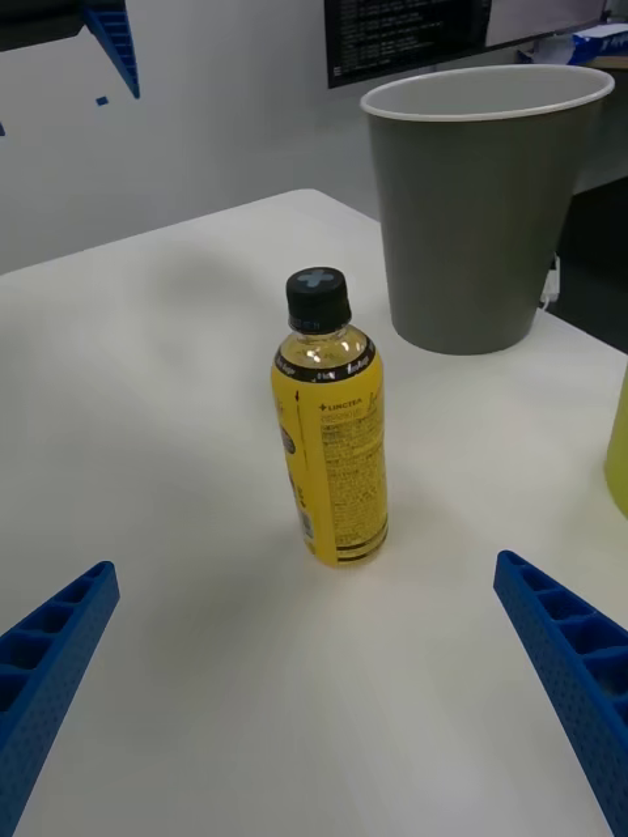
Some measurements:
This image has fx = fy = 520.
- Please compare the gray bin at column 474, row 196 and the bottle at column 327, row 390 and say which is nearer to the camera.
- the bottle
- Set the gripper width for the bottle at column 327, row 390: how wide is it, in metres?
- 0.058 m
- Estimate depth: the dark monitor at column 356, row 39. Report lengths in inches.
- 54.0 in
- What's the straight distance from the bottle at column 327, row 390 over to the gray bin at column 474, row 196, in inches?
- 10.3 in
